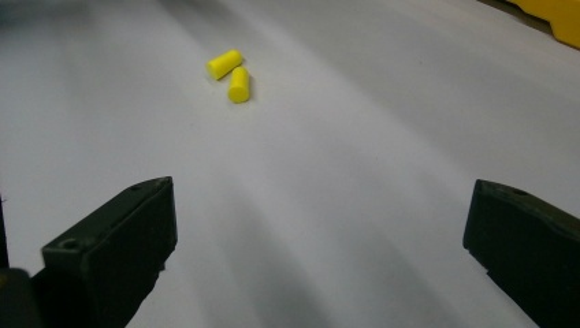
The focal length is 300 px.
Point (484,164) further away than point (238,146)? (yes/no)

No

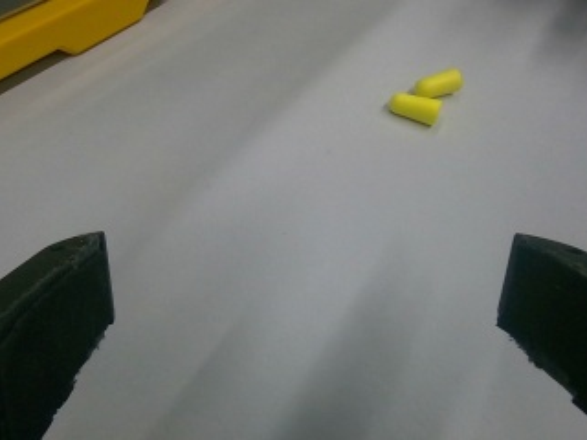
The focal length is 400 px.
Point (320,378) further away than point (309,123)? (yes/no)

No

